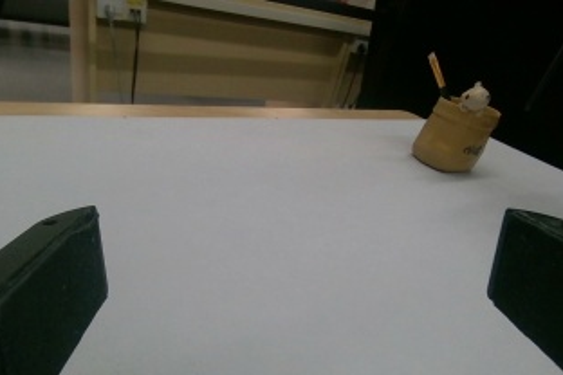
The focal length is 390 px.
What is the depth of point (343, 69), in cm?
192.7
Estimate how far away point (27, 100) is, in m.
2.151
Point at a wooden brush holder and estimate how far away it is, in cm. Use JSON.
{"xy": [455, 136], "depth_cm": 45.2}
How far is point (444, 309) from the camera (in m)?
0.254
